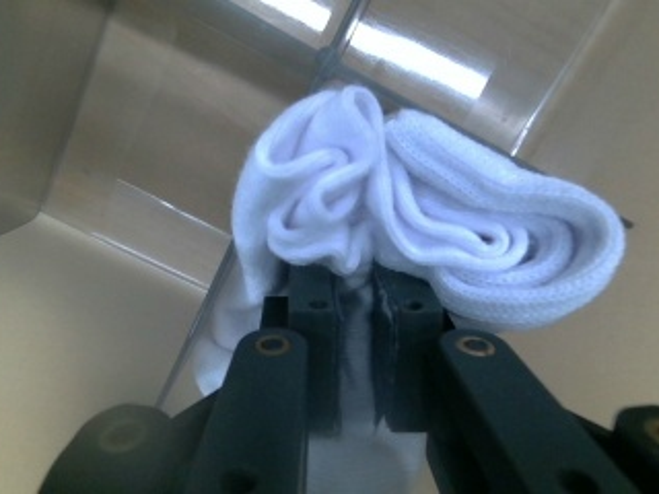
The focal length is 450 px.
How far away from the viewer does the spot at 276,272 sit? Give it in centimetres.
9.5 cm.
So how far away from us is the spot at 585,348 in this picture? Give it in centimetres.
14.1 cm.
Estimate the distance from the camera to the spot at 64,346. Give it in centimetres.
13.9 cm.
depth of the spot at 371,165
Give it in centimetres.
8.6 cm.
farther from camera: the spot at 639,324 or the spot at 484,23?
The spot at 639,324.
